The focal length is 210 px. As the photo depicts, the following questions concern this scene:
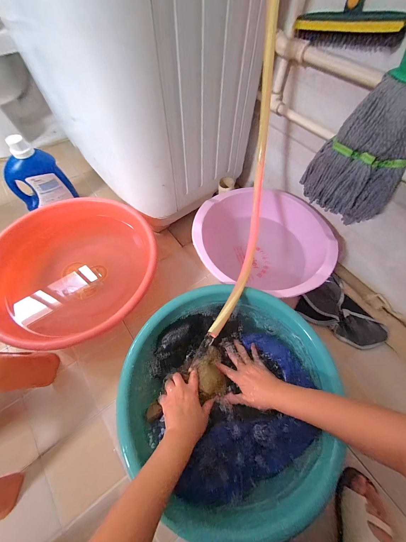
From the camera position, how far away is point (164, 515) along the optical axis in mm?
322

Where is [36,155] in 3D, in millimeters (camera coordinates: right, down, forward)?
(-557, -384, 705)

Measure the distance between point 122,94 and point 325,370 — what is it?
0.726 m

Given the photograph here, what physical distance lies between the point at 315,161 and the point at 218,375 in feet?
1.823

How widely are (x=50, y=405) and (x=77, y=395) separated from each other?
0.200 feet

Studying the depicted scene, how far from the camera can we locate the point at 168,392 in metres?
0.440

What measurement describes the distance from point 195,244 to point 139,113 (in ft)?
1.070

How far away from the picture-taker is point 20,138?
0.658m

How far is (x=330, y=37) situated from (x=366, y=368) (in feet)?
2.973

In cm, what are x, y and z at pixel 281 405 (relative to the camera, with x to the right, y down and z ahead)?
(15.3, 26.2, 41.1)

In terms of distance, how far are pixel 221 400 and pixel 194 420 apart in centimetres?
7.6

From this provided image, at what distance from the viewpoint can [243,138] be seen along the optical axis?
67.8cm

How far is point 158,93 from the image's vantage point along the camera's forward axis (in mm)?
424

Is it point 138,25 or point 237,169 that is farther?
point 237,169

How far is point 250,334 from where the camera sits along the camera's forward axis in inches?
20.54

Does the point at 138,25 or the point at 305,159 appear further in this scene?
the point at 305,159

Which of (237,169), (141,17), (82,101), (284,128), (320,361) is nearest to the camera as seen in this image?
(141,17)

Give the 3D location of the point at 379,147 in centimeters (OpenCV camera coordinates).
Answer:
(32.2, -22.4, 38.4)

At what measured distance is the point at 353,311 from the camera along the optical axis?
2.186 ft

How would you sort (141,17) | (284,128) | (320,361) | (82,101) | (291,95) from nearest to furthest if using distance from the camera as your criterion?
(141,17)
(320,361)
(82,101)
(291,95)
(284,128)

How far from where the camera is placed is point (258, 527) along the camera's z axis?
1.126ft

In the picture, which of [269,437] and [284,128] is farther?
[284,128]

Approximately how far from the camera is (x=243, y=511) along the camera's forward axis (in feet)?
1.151
